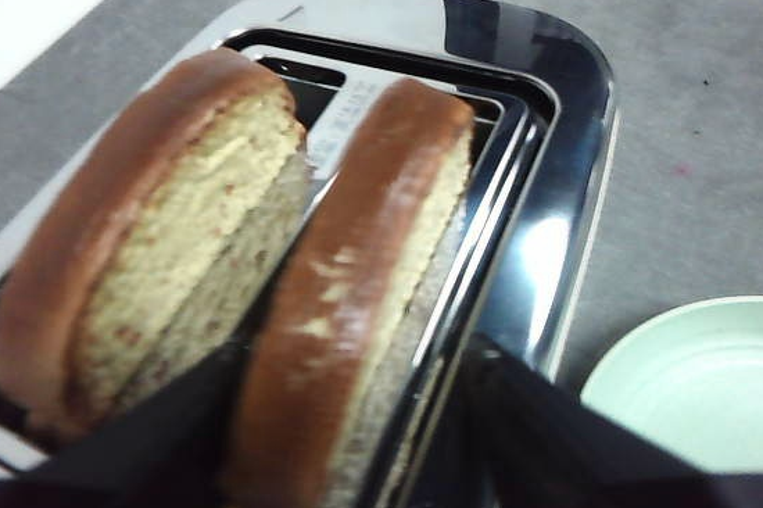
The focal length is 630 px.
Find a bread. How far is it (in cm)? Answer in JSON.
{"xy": [136, 235], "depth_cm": 13.7}
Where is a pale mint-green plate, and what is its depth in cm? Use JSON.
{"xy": [698, 379], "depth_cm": 30.9}
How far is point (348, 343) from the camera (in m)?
0.102
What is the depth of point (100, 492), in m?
0.076
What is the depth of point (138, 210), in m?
0.135
